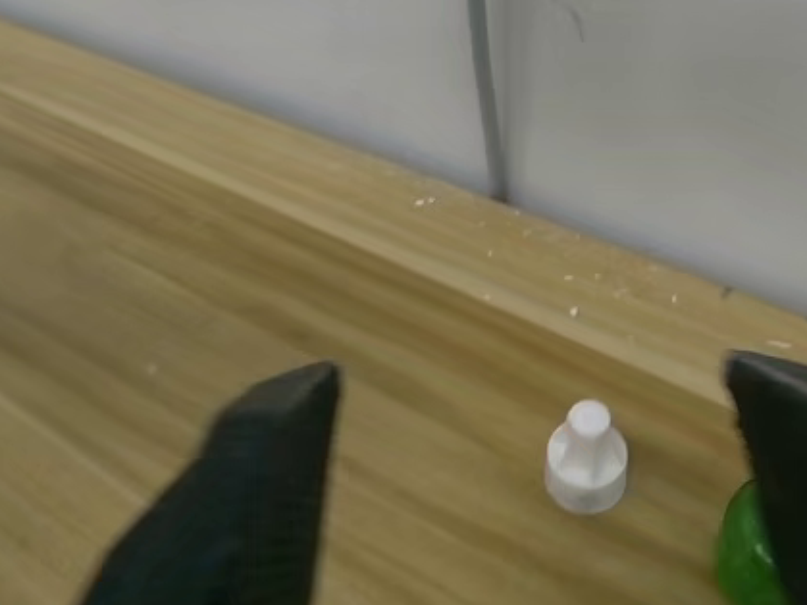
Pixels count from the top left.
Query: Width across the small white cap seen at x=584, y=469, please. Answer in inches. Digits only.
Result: 1.0
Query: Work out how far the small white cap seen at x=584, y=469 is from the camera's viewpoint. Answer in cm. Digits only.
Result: 24.0
